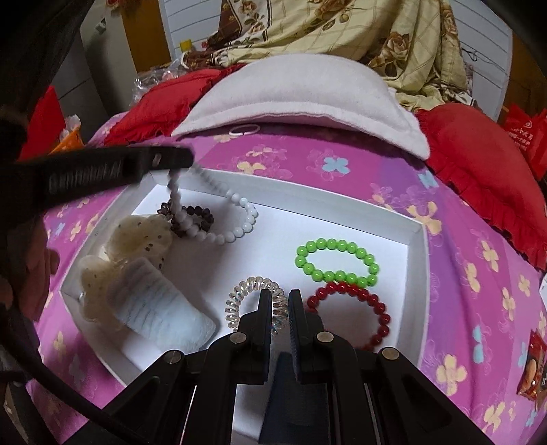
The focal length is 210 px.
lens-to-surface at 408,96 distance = 20.1 in
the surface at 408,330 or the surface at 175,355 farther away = The surface at 408,330
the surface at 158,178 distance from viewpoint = 9.8 in
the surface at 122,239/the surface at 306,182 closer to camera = The surface at 122,239
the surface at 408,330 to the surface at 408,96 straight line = 31.9 in
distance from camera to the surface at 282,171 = 9.9 in
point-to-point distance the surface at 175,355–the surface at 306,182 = 8.5 in
